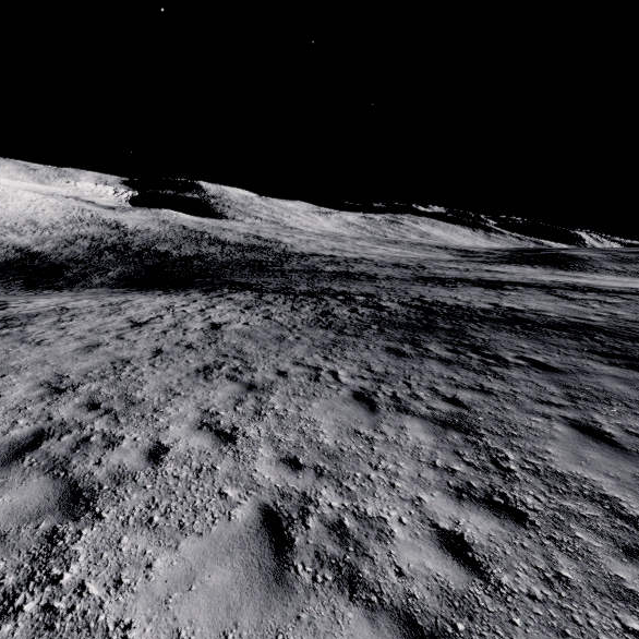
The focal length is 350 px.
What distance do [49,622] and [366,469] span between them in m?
3.67

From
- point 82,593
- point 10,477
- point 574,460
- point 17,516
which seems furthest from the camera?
point 574,460

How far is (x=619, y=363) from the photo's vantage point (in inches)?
392

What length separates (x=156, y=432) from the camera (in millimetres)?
5672

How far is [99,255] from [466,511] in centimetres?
8115

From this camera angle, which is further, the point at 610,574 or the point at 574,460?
the point at 574,460

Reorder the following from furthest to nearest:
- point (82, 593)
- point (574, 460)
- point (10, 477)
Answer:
1. point (574, 460)
2. point (10, 477)
3. point (82, 593)

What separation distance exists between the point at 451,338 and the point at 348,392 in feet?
21.5

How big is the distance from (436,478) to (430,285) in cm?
2839

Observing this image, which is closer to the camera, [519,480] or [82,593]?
[82,593]

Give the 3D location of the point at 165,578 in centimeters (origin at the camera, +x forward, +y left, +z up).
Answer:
(312, 142, -239)

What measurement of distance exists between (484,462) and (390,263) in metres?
57.0

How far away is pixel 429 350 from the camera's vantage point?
11.4m

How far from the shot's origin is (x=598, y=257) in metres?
71.2

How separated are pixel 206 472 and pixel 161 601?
6.03ft

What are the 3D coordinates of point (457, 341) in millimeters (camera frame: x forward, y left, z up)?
(12380, -4870, -813)

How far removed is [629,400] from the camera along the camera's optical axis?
24.9 feet

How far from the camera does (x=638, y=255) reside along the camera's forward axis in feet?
256

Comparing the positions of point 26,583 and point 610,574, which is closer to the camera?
point 26,583

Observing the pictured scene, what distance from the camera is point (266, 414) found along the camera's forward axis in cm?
658

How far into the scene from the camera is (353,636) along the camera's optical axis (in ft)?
8.99

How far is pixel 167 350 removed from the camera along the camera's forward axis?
415 inches

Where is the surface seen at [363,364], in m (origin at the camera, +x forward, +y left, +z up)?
(9.94, -1.26, -1.31)
